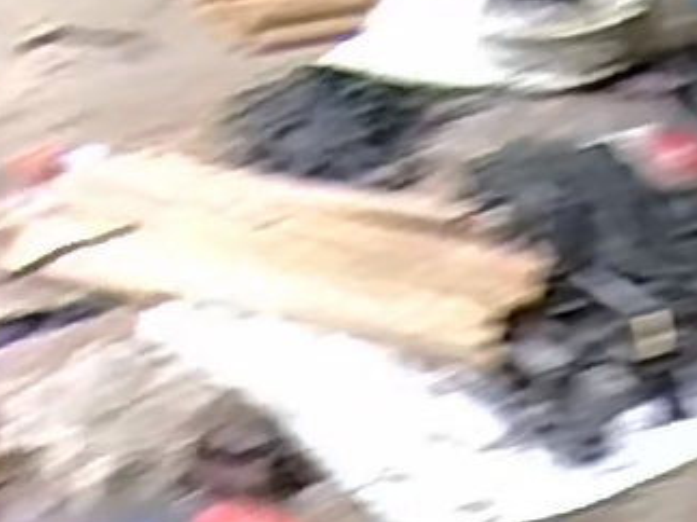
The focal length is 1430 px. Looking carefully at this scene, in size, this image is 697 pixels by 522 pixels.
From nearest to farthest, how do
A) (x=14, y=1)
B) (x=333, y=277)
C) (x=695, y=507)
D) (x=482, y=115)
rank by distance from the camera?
(x=695, y=507), (x=333, y=277), (x=482, y=115), (x=14, y=1)

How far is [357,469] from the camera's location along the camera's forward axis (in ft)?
4.222

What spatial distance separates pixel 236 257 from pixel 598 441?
47.3 cm

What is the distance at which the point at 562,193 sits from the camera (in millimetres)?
1603

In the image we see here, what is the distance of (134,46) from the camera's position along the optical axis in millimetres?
2212

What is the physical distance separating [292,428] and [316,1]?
1.099m

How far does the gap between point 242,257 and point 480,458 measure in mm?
420

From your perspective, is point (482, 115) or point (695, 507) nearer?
point (695, 507)

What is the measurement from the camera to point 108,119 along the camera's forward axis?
2.134 meters

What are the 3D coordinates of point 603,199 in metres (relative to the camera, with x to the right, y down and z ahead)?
(0.284, -0.068, 1.604)

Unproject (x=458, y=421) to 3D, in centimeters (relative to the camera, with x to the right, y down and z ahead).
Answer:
(10.4, 15.1, 133.8)

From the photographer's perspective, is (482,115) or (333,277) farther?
(482,115)

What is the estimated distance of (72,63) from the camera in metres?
2.150

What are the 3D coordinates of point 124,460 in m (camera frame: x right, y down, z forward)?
(-0.207, 0.185, 1.314)

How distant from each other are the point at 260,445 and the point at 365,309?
244 millimetres

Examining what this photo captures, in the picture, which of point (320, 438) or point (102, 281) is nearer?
point (320, 438)

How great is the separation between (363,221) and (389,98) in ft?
1.386

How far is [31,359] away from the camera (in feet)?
4.866

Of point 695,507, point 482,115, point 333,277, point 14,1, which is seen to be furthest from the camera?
point 14,1

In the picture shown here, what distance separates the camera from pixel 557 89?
6.282ft

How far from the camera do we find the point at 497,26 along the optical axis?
191.1 cm

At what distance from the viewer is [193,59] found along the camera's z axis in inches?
87.78

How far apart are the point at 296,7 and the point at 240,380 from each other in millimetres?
1027
